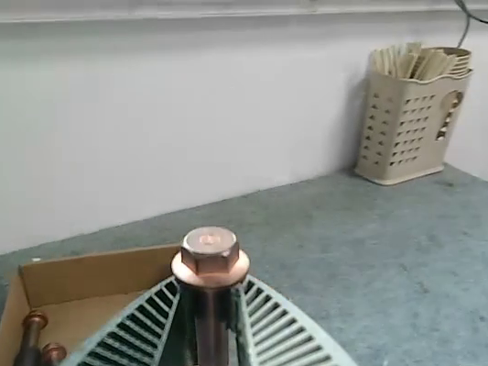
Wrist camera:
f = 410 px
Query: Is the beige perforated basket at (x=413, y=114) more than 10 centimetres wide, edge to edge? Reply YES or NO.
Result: YES
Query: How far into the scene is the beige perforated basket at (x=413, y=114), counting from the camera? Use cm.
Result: 58 centimetres
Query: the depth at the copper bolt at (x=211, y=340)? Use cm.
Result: 12 centimetres
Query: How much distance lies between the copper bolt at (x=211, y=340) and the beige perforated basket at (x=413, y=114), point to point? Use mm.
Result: 572 millimetres
